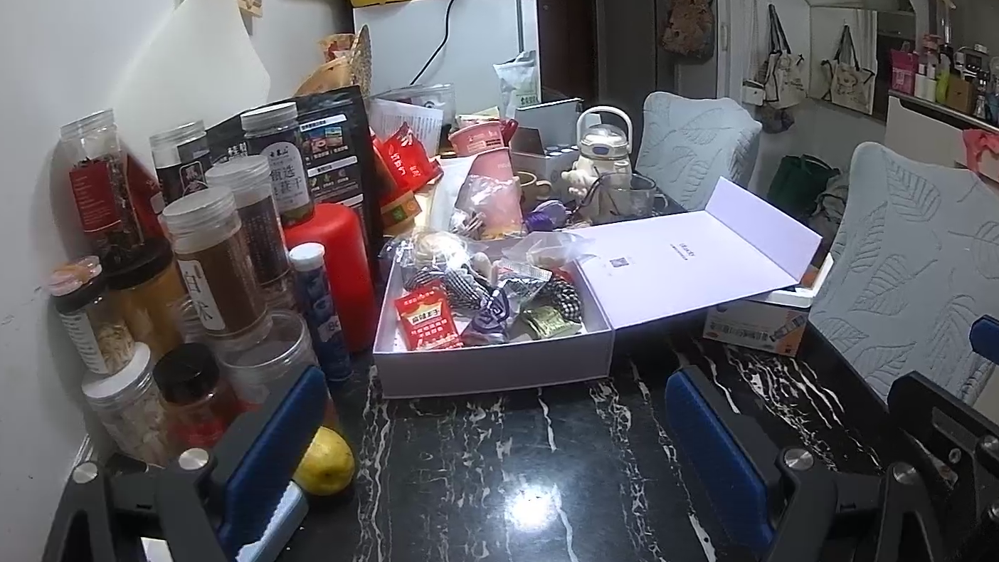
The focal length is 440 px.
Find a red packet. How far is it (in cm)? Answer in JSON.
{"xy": [424, 308], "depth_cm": 48.2}
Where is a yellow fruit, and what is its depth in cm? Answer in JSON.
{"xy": [325, 469], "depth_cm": 27.6}
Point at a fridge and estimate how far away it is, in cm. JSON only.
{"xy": [495, 25], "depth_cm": 109.7}
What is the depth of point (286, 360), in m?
0.299
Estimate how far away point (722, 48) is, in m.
1.777
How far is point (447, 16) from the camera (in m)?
1.072
